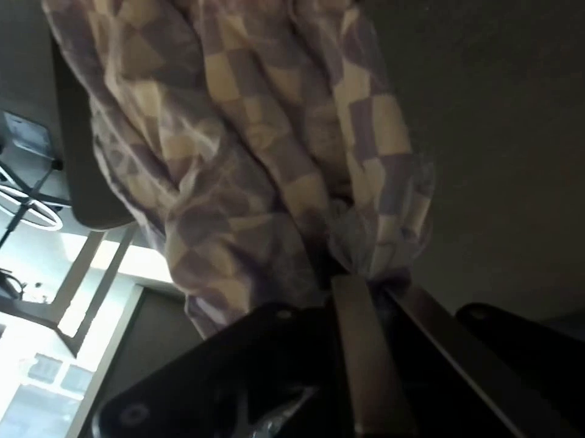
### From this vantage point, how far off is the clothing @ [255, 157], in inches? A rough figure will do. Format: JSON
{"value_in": 6}

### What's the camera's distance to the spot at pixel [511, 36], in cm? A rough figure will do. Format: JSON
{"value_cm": 127}

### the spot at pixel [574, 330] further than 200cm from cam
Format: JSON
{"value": true}

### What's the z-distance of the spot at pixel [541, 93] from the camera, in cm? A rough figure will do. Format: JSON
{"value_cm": 142}

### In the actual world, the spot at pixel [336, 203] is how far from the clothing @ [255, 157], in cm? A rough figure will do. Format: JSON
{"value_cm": 3}

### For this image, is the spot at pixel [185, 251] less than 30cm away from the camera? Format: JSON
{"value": true}

